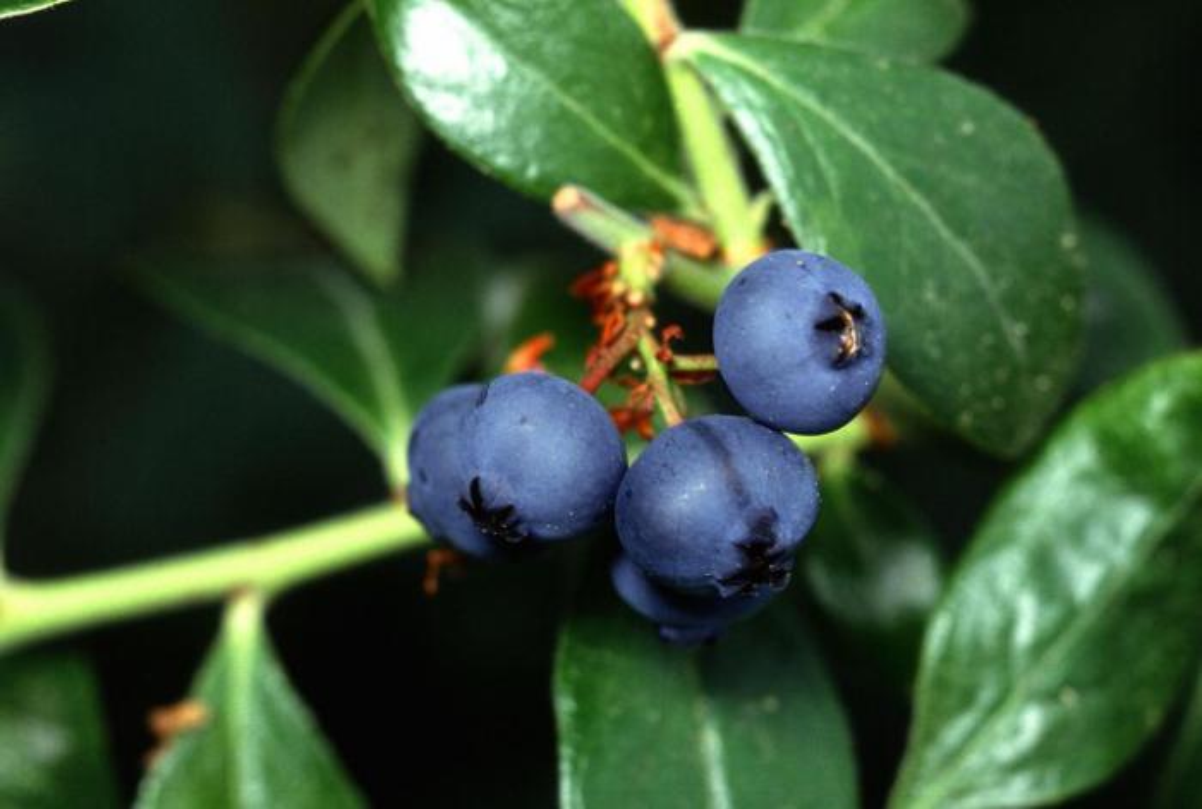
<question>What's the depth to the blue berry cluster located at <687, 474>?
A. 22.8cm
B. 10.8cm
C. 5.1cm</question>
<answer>B</answer>
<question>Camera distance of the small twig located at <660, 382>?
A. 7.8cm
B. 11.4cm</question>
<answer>B</answer>
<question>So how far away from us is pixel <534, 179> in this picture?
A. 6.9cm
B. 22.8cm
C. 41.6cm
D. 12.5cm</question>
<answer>D</answer>
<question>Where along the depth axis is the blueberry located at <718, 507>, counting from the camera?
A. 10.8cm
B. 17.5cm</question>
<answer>A</answer>
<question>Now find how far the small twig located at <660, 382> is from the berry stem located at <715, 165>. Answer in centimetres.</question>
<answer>1.9cm</answer>
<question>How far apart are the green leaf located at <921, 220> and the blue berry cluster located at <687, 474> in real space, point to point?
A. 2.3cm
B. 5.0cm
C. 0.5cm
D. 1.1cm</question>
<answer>A</answer>
